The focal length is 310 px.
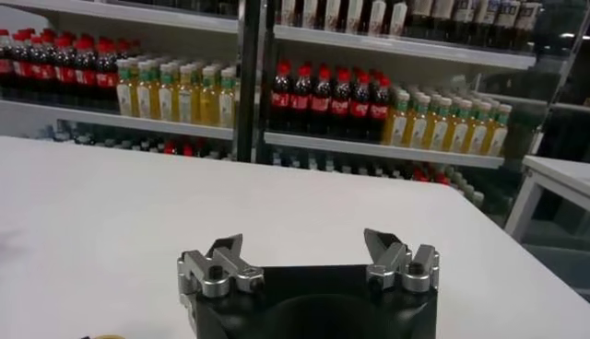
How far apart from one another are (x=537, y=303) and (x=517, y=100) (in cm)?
97.9

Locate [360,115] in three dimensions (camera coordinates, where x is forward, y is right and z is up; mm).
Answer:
(1092, 223, 205)

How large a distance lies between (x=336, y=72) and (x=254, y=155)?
471mm

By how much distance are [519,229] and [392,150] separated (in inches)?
19.46

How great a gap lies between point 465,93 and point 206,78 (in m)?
1.01

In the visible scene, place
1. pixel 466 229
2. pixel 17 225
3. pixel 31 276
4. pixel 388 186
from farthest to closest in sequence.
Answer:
1. pixel 388 186
2. pixel 466 229
3. pixel 17 225
4. pixel 31 276

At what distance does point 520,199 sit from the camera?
99.9 cm

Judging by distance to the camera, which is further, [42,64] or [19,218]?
[42,64]

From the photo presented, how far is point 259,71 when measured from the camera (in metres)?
0.95

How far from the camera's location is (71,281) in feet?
0.96

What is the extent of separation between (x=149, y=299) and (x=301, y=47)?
3.902ft

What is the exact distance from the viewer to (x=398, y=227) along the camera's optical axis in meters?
0.46

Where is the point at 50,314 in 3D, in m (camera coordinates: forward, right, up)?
(0.257, -0.211, -0.120)

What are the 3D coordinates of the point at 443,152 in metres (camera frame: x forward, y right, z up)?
(1.116, 0.532, 0.076)

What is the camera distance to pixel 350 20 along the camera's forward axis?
39.57 inches

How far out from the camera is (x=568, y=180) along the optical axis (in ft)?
2.68

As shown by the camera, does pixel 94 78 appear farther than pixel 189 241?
Yes

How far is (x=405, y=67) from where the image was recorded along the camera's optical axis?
1.33 m

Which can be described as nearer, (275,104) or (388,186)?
(388,186)

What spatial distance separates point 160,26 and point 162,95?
38.4 centimetres

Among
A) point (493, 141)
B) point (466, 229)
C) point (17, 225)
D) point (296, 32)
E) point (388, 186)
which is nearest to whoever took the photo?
point (17, 225)

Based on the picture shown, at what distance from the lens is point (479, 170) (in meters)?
1.25

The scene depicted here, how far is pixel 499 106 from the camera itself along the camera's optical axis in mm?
1081
